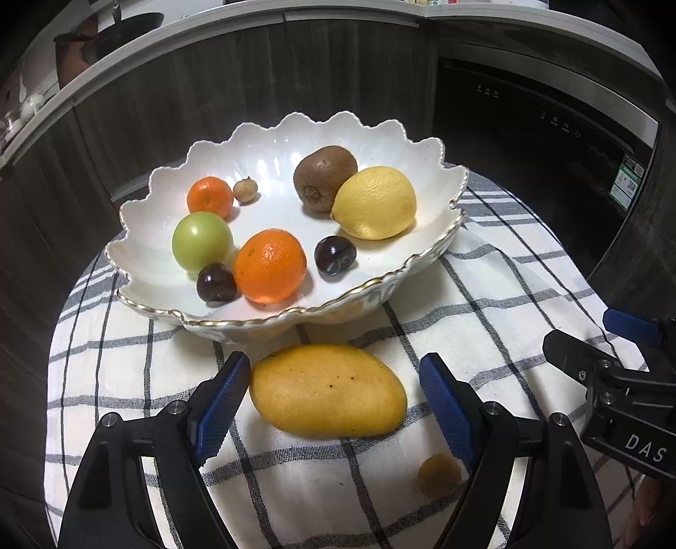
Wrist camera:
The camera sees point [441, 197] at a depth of seventeen centimetres.
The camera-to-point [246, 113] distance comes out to fifty-two centimetres.
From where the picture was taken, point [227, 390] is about nine centimetres away.
